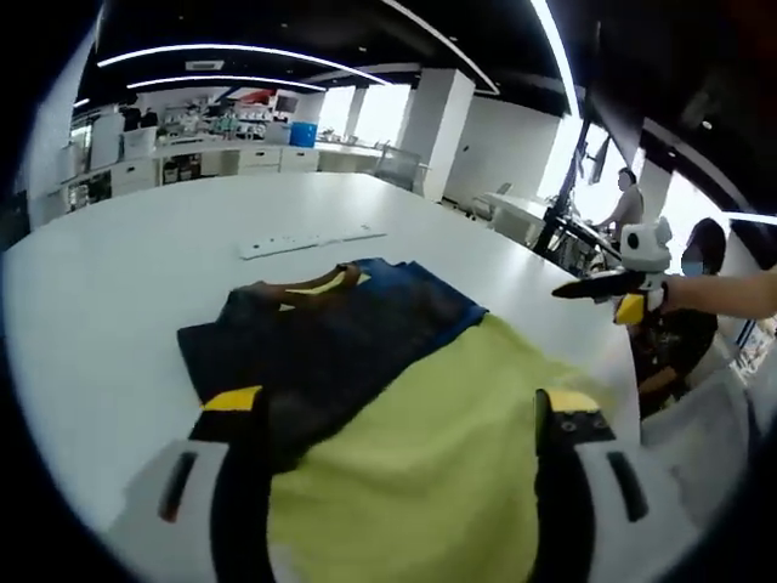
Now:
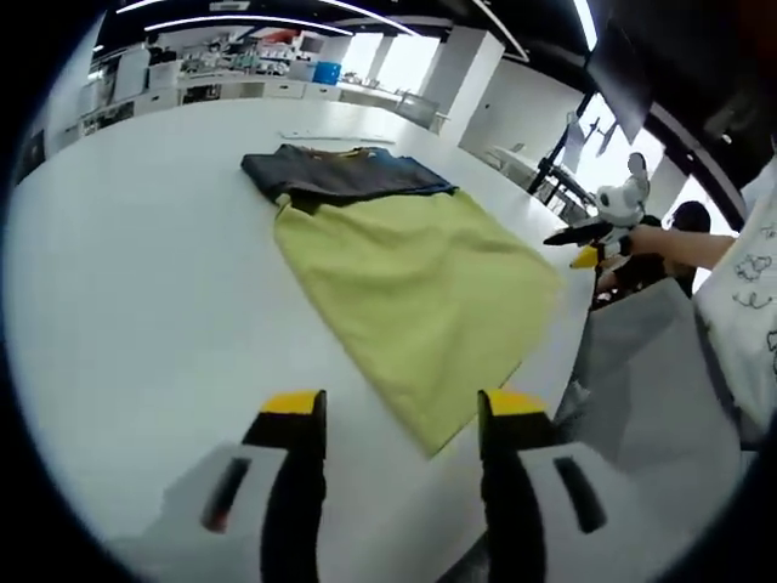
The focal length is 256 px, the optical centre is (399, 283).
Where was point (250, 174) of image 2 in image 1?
[189, 367]
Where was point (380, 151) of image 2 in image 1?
[374, 265]
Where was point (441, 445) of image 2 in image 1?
out of view
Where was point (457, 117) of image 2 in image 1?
[438, 165]
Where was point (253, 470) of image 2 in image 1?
on the gripper
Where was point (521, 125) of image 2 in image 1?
[502, 162]
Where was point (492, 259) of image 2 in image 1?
hidden
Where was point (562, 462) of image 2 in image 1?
on the gripper
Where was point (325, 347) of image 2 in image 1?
out of view
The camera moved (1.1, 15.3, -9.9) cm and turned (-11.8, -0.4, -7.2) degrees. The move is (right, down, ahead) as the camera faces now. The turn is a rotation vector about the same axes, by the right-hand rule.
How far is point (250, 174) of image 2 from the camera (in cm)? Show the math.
Match in image 1: (189, 367)
Lens distortion: too large to triangulate
Depth ≈ 25.9 cm
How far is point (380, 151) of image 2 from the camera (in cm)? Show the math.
Match in image 1: (374, 265)
Lens distortion: too large to triangulate
Depth ≈ 44.2 cm
